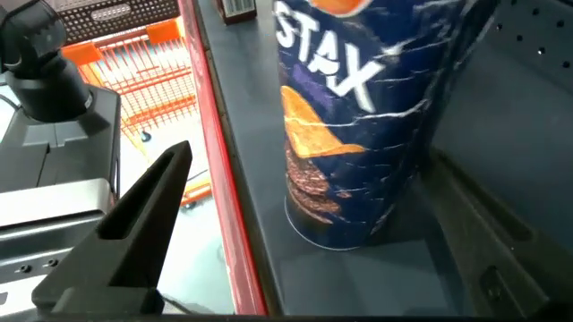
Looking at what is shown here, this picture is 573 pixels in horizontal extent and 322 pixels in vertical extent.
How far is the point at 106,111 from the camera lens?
18.27 inches

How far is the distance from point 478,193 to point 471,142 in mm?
170

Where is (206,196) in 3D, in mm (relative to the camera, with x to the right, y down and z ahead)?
(-338, 153, 1253)

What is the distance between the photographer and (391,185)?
0.390 ft

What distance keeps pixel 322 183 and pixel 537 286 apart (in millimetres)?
74

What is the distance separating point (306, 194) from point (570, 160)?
0.702 feet

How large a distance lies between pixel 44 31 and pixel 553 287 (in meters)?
0.500

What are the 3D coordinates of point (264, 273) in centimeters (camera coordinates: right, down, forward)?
(-1.3, 7.0, 18.2)

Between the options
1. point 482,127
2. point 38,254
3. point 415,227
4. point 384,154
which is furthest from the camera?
point 38,254

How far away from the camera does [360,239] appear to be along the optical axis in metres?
0.165

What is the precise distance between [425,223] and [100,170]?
398mm

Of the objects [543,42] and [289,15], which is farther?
[543,42]

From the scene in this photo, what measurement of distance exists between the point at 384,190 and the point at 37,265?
0.389m

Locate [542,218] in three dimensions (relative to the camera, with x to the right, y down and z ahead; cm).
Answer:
(17.0, 3.8, 19.1)

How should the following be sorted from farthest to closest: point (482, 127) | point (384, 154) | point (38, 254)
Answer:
point (38, 254), point (482, 127), point (384, 154)

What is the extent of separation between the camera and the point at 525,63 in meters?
0.264

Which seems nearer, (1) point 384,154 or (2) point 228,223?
(1) point 384,154

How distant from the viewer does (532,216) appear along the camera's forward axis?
0.631 feet

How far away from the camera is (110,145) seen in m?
0.426

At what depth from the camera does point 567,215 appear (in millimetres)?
191

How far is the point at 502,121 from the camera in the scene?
24.1 centimetres

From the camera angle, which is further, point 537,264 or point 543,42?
point 543,42

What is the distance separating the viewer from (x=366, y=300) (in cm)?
16.8
